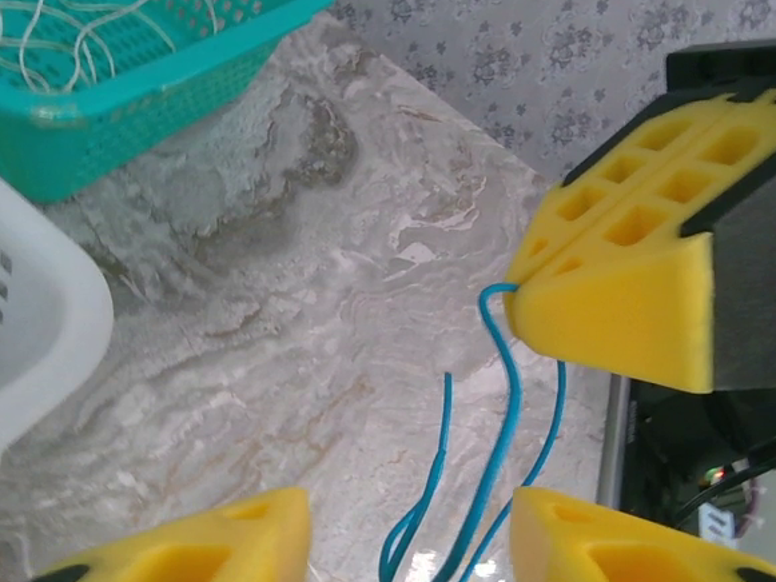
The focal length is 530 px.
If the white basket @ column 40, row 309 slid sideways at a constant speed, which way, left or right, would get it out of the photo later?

right

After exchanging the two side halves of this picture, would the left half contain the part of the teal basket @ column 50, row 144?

no

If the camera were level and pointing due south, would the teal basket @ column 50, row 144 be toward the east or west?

east

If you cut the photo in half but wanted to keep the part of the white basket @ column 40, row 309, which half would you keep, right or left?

left

